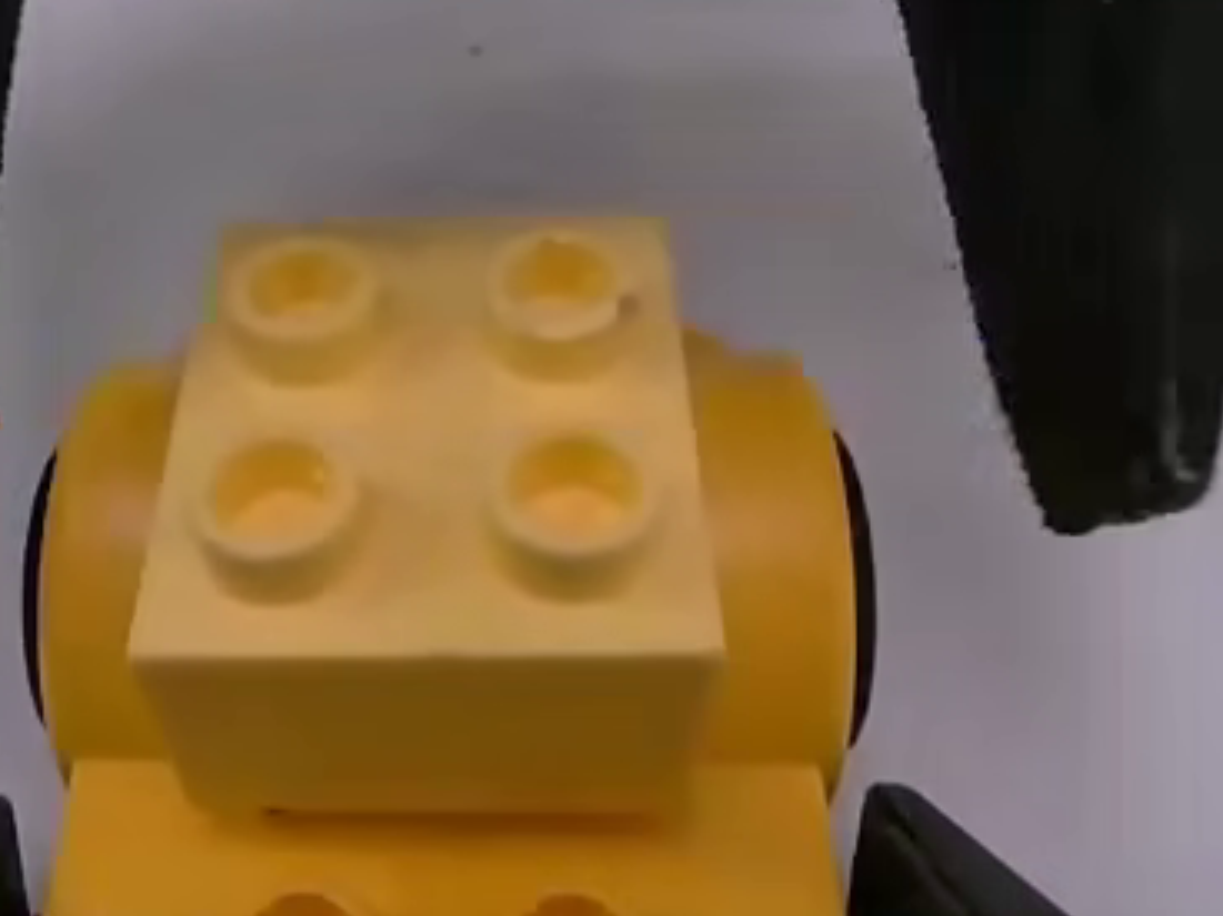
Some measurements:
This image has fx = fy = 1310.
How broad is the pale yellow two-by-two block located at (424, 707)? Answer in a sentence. It measures about 3.0 centimetres.
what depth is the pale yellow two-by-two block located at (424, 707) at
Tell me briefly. Somewhere near 7.0 centimetres.
